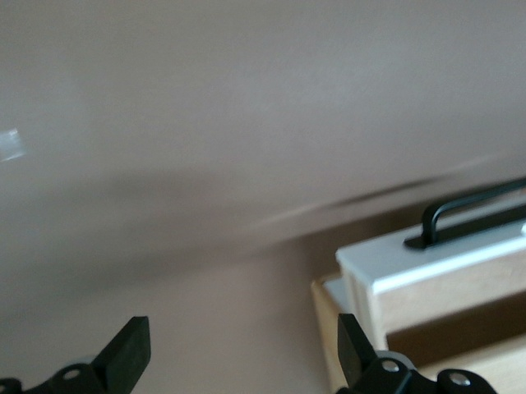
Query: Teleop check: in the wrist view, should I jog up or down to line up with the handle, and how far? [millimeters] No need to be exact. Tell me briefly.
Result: 17 millimetres up in the tool frame.
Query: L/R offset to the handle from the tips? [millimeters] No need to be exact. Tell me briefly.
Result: Probably 163 millimetres to the right.
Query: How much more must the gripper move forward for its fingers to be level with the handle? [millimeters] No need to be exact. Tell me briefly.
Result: Still 129 millimetres.
